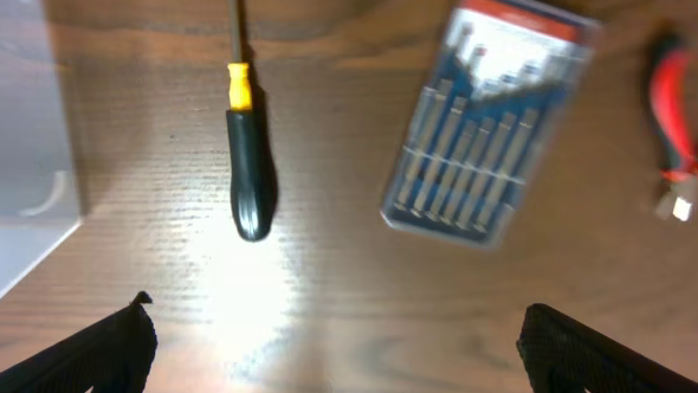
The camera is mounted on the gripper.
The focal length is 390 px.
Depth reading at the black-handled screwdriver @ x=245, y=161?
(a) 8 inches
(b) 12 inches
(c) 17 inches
a
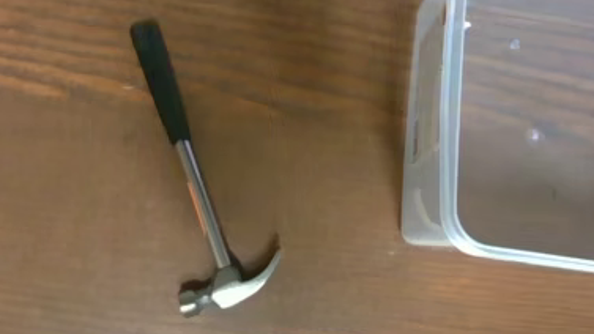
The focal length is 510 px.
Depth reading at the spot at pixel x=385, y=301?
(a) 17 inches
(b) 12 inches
b
